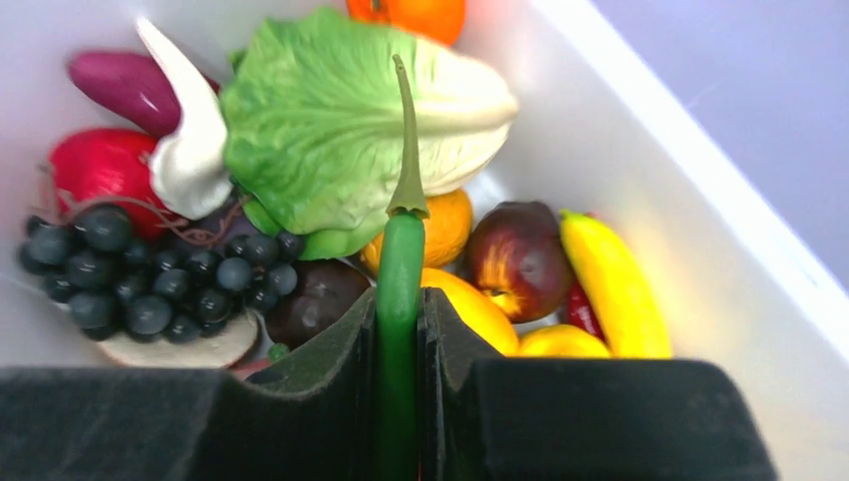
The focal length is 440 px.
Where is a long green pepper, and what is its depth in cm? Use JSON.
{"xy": [402, 251], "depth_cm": 12.6}
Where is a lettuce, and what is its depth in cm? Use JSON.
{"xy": [330, 130], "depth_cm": 22.7}
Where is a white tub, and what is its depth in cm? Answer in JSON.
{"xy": [651, 130], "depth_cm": 21.8}
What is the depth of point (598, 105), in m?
0.233
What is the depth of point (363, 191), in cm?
24.3
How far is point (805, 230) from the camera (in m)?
0.250
